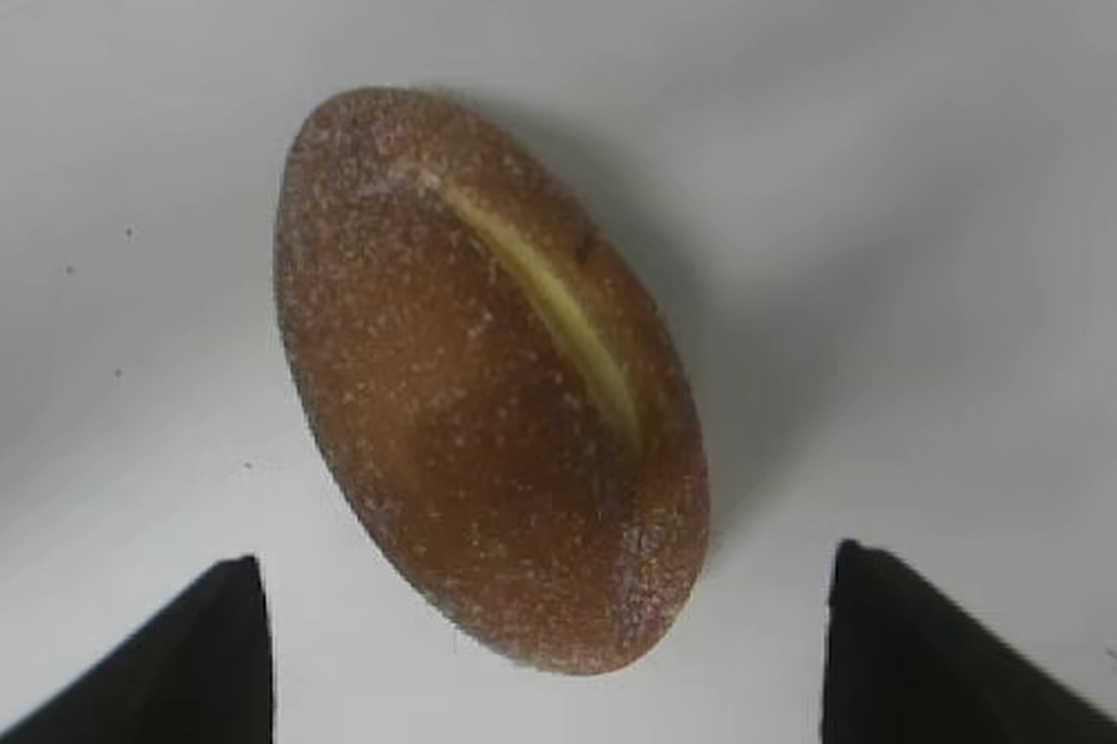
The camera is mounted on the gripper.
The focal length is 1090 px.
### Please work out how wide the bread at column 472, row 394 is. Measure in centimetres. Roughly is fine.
6

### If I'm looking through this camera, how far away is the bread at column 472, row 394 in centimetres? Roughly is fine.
17

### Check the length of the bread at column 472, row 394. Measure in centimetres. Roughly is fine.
11

